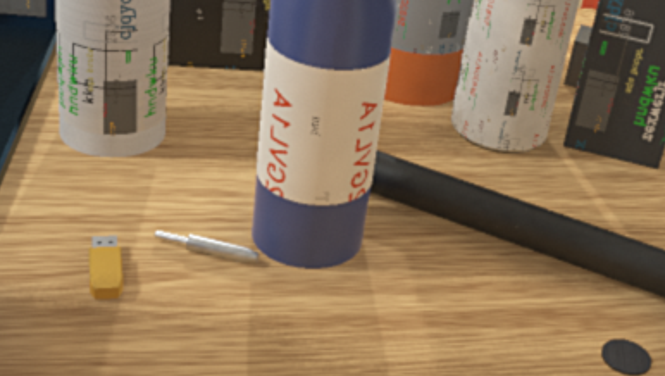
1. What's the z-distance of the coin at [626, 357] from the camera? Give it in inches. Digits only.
19.4
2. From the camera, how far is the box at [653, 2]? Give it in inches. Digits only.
23.8
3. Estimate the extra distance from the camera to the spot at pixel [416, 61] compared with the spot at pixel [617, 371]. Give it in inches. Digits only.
7.7
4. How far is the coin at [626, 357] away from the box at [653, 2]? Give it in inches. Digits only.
9.2
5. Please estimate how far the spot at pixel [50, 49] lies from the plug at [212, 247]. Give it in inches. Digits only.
9.2
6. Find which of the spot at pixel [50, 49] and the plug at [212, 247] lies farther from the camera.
spot at pixel [50, 49]
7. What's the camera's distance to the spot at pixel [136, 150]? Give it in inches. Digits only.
23.9
